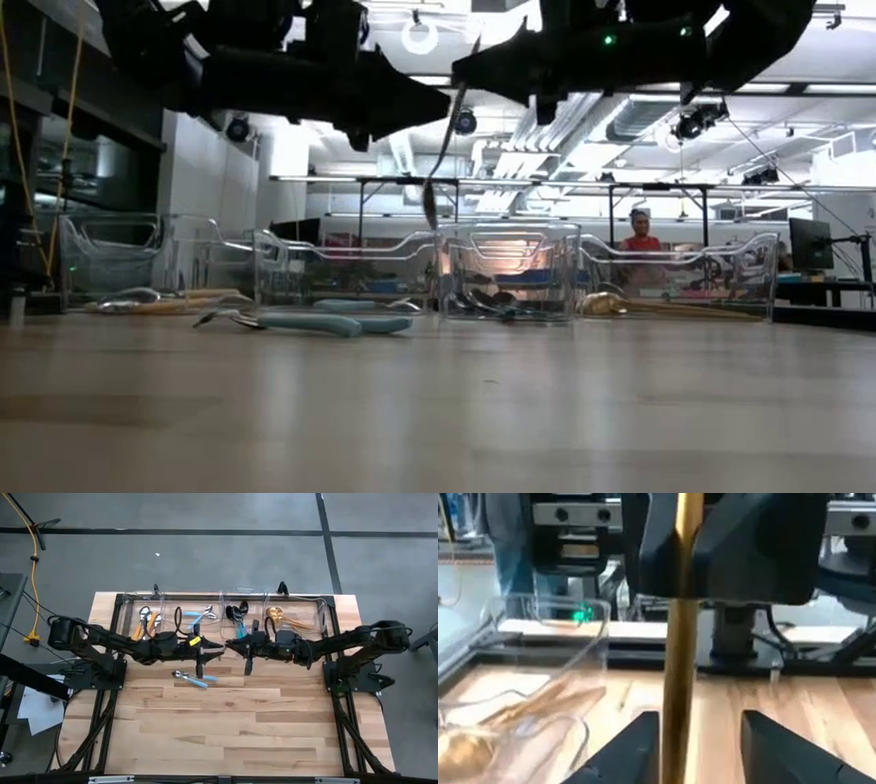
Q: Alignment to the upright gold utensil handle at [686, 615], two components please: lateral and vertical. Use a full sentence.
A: Aligning the claw with the upright gold utensil handle at [686, 615] in the gripper's own frame takes 0.5cm to the left and 2.9cm up.
